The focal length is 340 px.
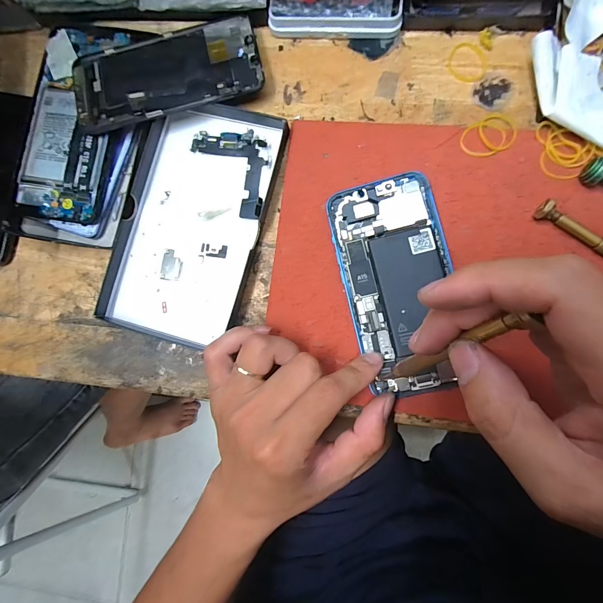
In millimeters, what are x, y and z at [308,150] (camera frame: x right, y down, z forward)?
(5, -113, 254)

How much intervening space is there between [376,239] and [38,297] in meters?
0.268

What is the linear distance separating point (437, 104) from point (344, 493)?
14.53 inches

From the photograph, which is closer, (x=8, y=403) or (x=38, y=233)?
(x=38, y=233)

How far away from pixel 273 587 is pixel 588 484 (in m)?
0.340

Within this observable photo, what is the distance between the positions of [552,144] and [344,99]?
5.84 inches

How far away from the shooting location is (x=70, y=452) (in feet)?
2.932

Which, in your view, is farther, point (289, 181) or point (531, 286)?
point (289, 181)

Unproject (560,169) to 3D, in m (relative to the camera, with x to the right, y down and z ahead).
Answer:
(0.175, -0.089, 0.230)

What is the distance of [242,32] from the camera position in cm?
25.6

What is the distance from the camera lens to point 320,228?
248 millimetres

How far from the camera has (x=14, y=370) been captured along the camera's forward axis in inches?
10.60

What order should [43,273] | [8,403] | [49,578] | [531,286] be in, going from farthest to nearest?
[49,578] → [8,403] → [43,273] → [531,286]

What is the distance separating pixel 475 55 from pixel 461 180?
0.317ft

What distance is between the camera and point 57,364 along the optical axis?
267 mm

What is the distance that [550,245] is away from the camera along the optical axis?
8.95 inches

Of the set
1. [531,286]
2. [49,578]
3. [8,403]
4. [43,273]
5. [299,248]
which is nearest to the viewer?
[531,286]

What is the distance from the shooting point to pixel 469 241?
0.770 ft

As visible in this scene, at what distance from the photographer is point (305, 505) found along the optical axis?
21.7cm

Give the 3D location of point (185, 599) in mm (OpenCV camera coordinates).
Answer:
(-82, 209, 239)

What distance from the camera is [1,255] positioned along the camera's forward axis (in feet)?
0.886

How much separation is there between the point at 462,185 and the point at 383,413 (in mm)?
165

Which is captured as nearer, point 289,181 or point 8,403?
point 289,181
